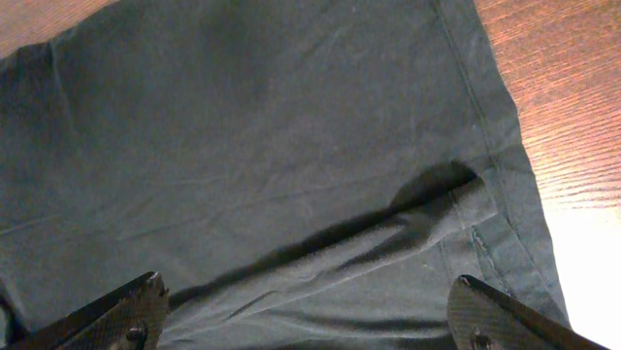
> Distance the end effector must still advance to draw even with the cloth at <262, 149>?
Approximately 169 mm.
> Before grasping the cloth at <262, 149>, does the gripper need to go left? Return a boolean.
true
